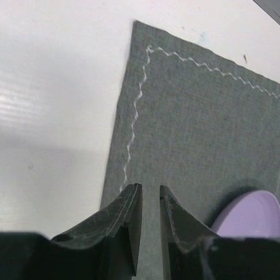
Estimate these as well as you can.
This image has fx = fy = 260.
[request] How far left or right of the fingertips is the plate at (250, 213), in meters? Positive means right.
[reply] 0.155
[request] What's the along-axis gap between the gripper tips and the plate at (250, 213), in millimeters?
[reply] 118
